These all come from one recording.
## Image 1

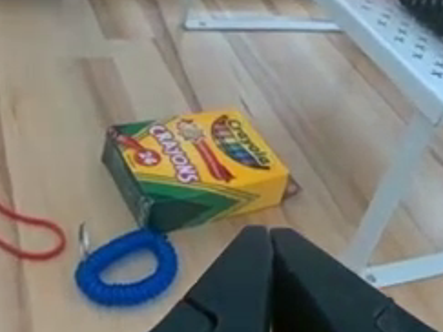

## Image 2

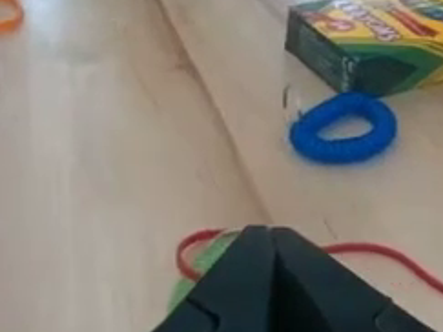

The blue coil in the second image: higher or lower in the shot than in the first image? higher
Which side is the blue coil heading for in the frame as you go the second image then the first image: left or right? left
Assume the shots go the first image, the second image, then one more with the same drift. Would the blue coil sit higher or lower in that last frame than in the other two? higher
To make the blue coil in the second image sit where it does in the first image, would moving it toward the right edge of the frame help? no
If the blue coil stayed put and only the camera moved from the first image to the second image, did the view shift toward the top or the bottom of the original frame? the bottom
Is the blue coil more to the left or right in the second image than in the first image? right
